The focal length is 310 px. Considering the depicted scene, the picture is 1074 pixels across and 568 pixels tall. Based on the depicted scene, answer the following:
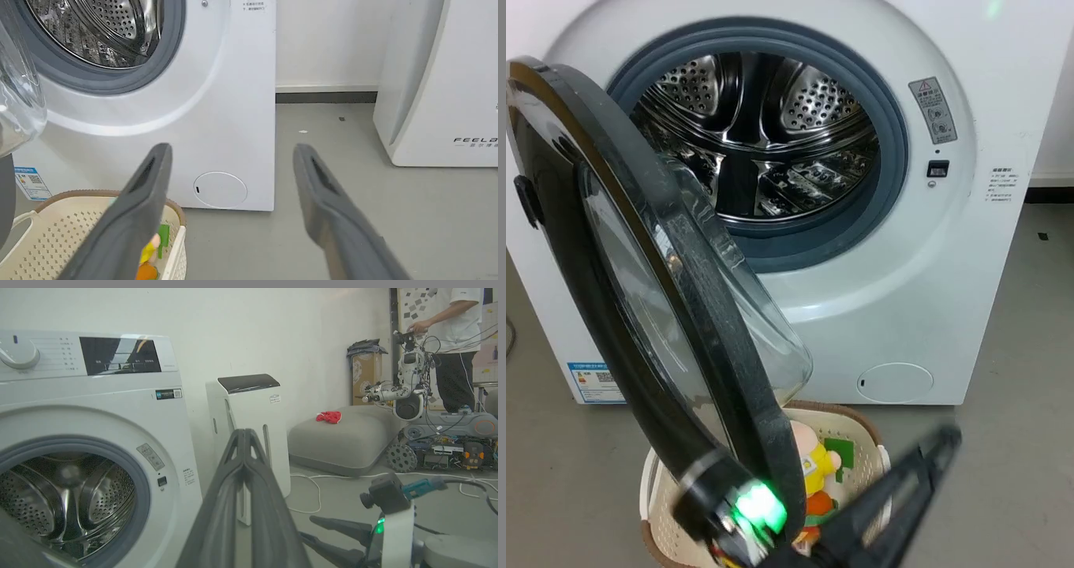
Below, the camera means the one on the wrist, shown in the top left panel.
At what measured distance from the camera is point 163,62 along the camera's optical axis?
1.606 feet

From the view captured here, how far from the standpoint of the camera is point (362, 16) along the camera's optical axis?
887 millimetres

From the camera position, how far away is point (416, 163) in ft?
2.56

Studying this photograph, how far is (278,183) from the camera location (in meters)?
0.77

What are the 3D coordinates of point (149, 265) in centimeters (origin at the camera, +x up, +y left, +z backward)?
(-22.2, 17.5, -52.7)

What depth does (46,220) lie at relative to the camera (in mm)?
541

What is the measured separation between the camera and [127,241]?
73mm

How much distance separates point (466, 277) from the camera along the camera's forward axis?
1.852ft

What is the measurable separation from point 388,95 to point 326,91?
0.26 m

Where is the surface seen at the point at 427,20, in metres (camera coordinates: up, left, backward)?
(0.231, -0.342, -0.602)

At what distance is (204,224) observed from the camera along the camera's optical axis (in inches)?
26.56

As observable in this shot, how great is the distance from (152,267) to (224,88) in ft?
1.11

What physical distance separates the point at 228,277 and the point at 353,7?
774mm

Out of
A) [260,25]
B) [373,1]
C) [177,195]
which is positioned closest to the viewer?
[260,25]

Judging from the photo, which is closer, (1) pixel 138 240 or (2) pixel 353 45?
(1) pixel 138 240

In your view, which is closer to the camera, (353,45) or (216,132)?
(216,132)

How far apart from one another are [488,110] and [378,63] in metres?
0.37

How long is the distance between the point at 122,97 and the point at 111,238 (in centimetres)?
51.4

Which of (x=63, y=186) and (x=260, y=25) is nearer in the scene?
(x=260, y=25)

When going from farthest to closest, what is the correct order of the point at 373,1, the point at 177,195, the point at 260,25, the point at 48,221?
the point at 373,1 > the point at 177,195 > the point at 48,221 > the point at 260,25

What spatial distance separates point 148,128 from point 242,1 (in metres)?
0.28

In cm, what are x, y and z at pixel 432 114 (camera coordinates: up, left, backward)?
(5.6, -39.5, -68.2)

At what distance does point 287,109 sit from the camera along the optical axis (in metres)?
1.06
